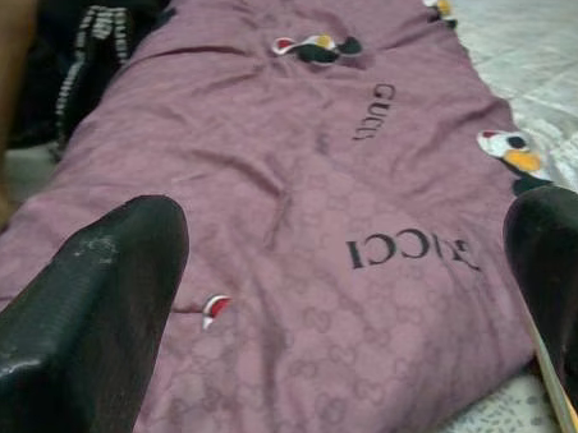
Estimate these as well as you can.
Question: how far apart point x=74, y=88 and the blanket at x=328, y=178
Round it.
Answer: 85 centimetres

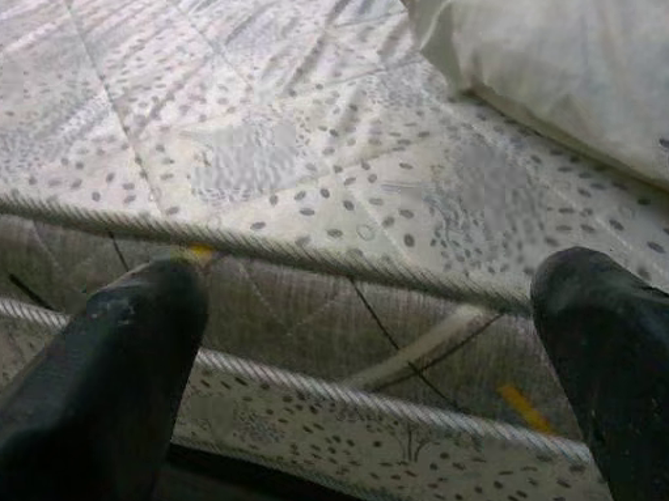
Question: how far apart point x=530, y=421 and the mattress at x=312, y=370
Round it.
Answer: 11 centimetres

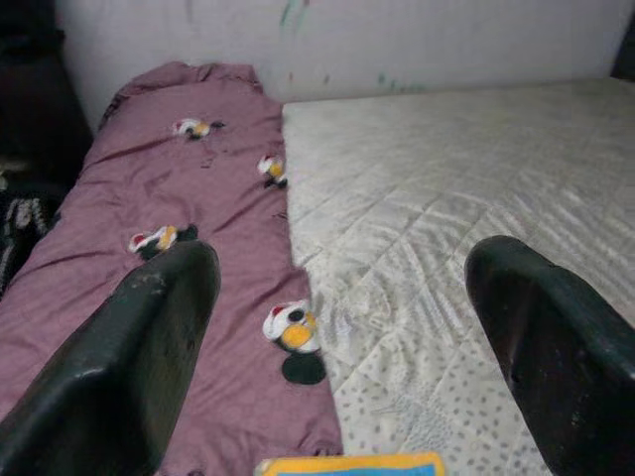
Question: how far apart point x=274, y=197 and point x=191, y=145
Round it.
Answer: 33 centimetres

